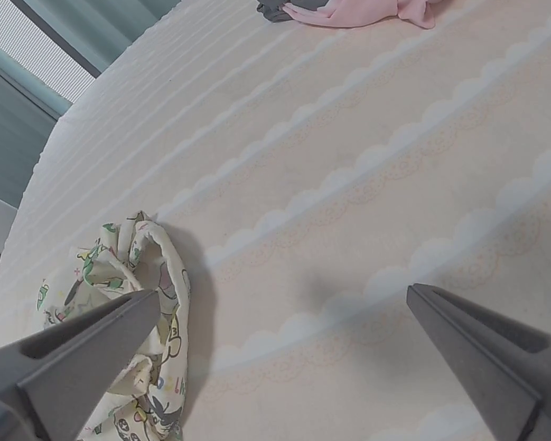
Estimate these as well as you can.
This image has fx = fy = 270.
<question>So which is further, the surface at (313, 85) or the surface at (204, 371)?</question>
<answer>The surface at (313, 85).</answer>
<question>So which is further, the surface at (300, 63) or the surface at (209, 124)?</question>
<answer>The surface at (209, 124).</answer>
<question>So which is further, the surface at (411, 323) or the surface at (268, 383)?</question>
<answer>The surface at (268, 383).</answer>
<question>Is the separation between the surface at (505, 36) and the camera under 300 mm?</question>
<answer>Yep.</answer>
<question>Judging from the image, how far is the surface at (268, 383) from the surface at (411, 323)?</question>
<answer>87 mm.</answer>
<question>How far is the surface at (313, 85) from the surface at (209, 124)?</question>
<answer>130 mm.</answer>
